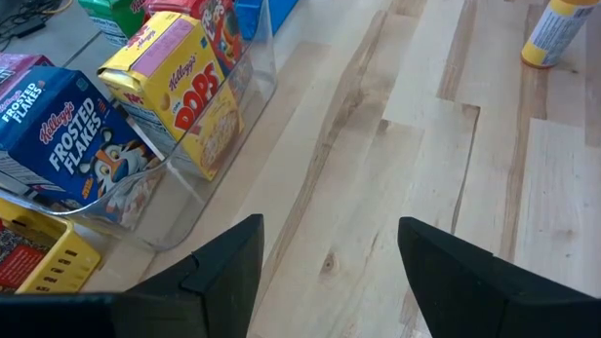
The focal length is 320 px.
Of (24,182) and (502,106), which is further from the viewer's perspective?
(502,106)

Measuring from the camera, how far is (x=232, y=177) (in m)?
0.30

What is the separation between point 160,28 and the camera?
22.0 cm

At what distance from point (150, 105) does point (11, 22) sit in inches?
120.19

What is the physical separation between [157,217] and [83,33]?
243.4 centimetres

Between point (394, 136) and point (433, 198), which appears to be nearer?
point (433, 198)

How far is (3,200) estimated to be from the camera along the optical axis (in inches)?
9.64

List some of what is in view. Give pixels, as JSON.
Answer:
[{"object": "clear bin", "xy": [197, 162]}]

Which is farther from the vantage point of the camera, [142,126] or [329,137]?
[329,137]

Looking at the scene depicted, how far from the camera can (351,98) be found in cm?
33.6

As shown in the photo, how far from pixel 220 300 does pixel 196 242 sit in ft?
0.73

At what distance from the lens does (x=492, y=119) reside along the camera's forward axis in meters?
0.30

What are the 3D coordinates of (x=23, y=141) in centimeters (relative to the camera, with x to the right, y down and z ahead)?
(-16.6, -1.6, 18.9)

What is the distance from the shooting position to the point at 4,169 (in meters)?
0.20

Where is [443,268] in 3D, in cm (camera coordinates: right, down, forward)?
(3.6, 2.5, 7.8)

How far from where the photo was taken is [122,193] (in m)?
0.23

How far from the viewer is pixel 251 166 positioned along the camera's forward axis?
12.11 inches

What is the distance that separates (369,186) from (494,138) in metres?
0.13
